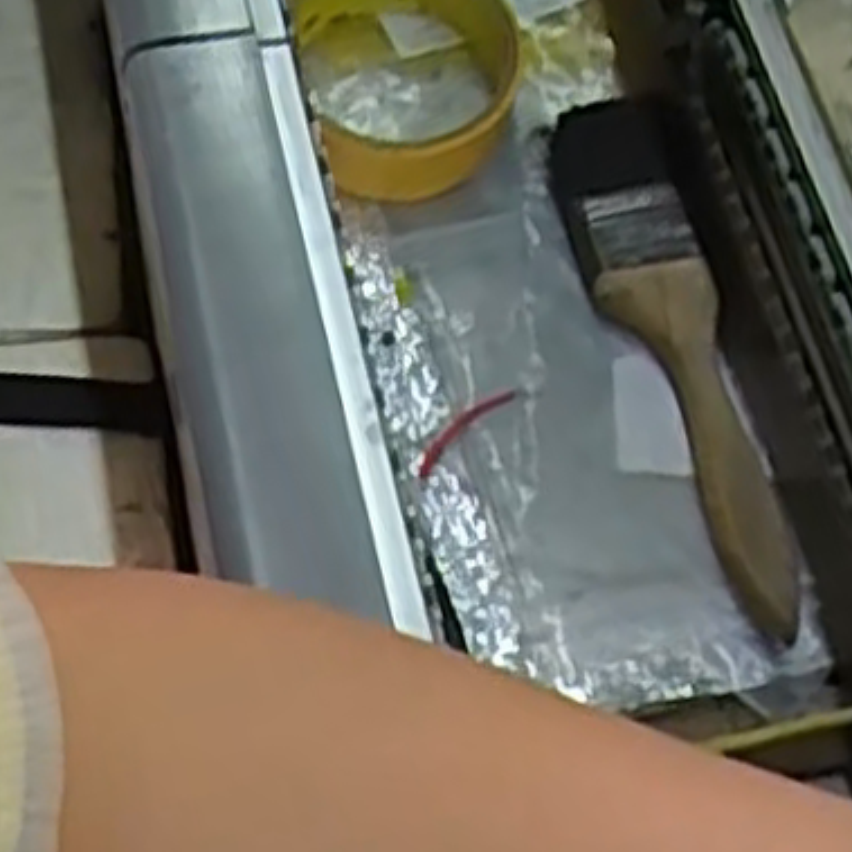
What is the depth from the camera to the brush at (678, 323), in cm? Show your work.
Edges: (604, 102), (766, 639)
Physical size across the line of sight ~ 18.2 cm
Size in pixels = sqrt((766 - 604)**2 + (639 - 102)**2) = 561 px
Focal length ~ 1500 px
Depth = focal length * physical size / size in pixels = 1500 * 18.2 / 561 = 48.7 cm
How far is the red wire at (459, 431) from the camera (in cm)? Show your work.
Edges: (416, 476), (517, 388)
Physical size across the line of sight ~ 4.4 cm
Size in pixels = sqrt((517 - 416)**2 + (476 - 388)**2) = 134 px
Depth = focal length * physical size / size in pixels = 1500 * 4.4 / 134 = 49.3 cm
